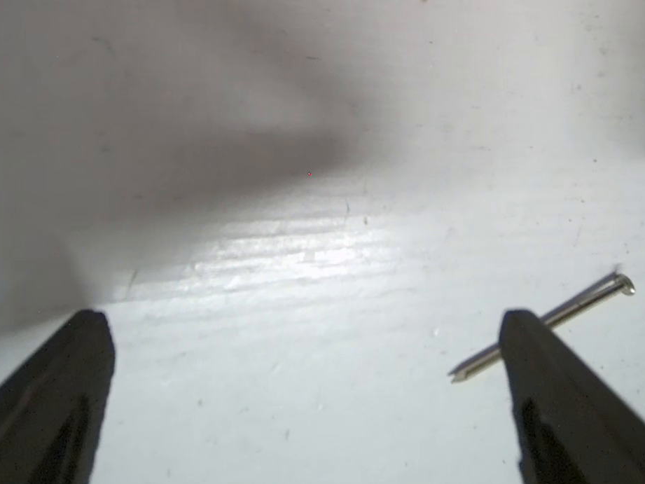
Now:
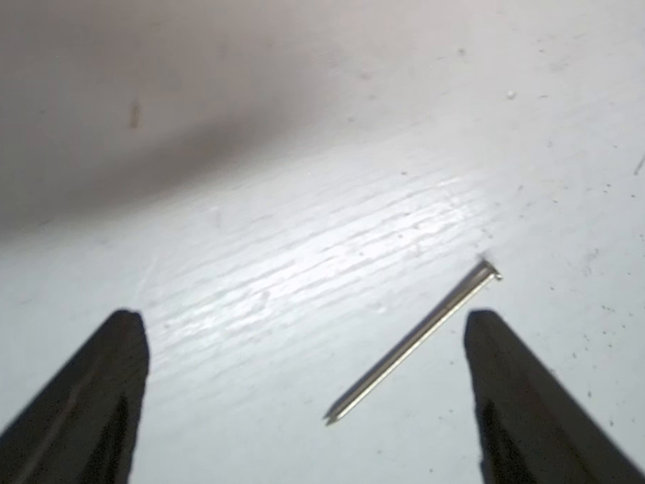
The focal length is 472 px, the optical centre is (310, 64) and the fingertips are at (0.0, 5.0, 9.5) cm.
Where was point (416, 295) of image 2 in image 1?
[557, 284]
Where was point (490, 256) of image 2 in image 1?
[622, 270]
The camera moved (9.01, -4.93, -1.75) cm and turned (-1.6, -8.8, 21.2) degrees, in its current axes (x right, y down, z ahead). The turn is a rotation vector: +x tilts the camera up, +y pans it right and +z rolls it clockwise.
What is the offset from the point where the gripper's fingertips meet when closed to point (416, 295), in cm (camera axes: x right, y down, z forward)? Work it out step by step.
Same point in image 1: (557, 284)
Lens distortion: small
Without the rotation = (557, 284) rotated by (1.6, 8.8, -21.2) degrees = (724, 164)
Shift in x = 724 − 416 = 308 px
Pixels from centre = 724 − 310 = 414 px
Depth = (focal length × move right − pixels from centre × move ahead) / shift = (472 × 9.01 − 414 × (-1.75)) / 308 = (4252.72 − (-724.5)) / 308 = 4977.22 / 308 = 16.2 cm
Right of the camera ≈ 3.6 cm
Down from the camera ≈ 7.4 cm
Offset = (right, down, depth) − fingertips = (3.6, 7.4, 16.2) − (0.0, 5.0, 9.5) = (3.6, 2.4, 6.7) cm
Between the fingers? no
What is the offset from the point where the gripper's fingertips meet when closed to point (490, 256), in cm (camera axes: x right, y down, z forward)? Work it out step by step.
Same point in image 1: (622, 270)
Lens distortion: small
Without the rotation = (622, 270) rotated by (1.6, 8.8, -21.2) degrees = (796, 125)
Shift in x = 796 − 490 = 306 px
Pixels from centre = 796 − 310 = 486 px
Depth = (focal length × move right − pixels from centre × move ahead) / shift = (472 × 9.01 − 486 × (-1.75)) / 306 = (4252.72 − (-850.5)) / 306 = 5103.22 / 306 = 16.7 cm
Right of the camera ≈ 6.4 cm
Down from the camera ≈ 6.4 cm
Offset = (right, down, depth) − fingertips = (6.4, 6.4, 16.7) − (0.0, 5.0, 9.5) = (6.4, 1.4, 7.2) cm
Between the fingers? no
